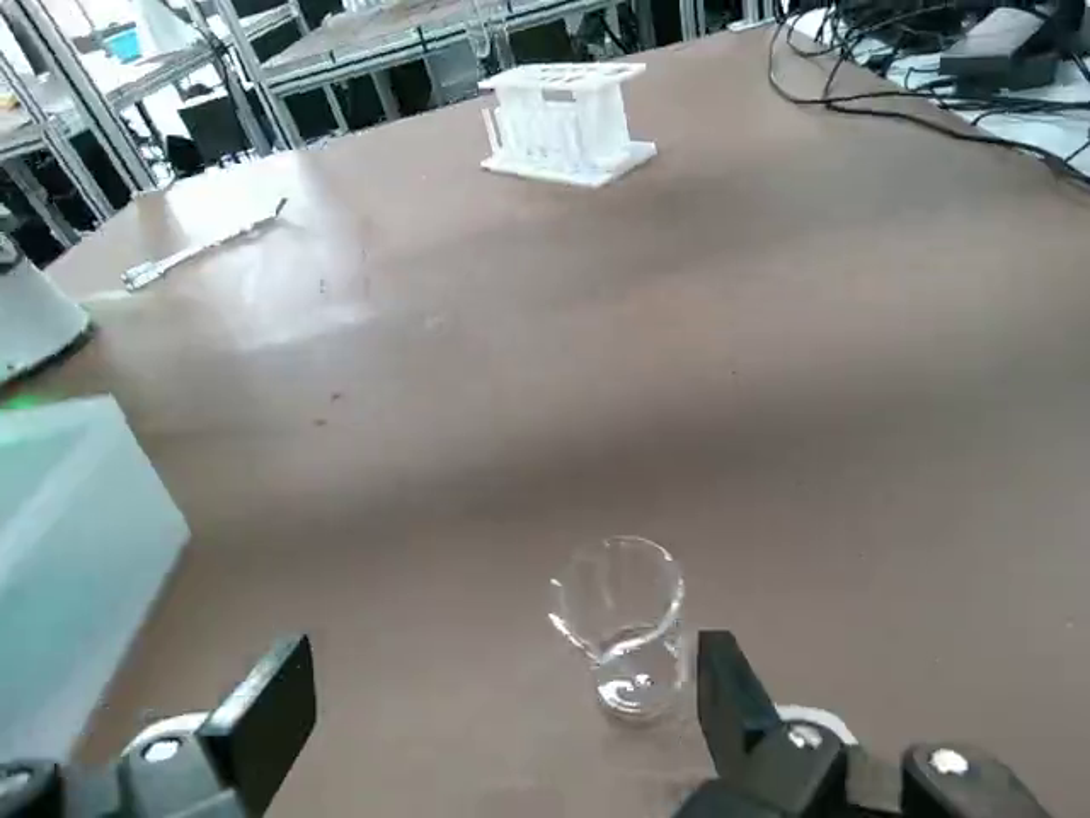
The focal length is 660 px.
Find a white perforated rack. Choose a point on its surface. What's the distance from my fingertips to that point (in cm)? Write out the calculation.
Where the fingertips would meet: pixel (511, 642), depth ≈ 15.6 cm
White perforated rack: pixel (557, 123), depth ≈ 73.2 cm
Forward = object depth - fingertip depth = 73.2 - 15.6 = 57.6 cm
Right of the fingertips ≈ 2.0 cm
Down from the fingertips ≈ -37.6 cm
Straight-line distance = √(forward² + right² + down²) = √(57.6² + 2.0² + (-37.6)²) = 68.8 cm
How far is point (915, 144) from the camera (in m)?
0.615
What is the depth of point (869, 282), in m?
0.459
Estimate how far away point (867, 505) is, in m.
0.316
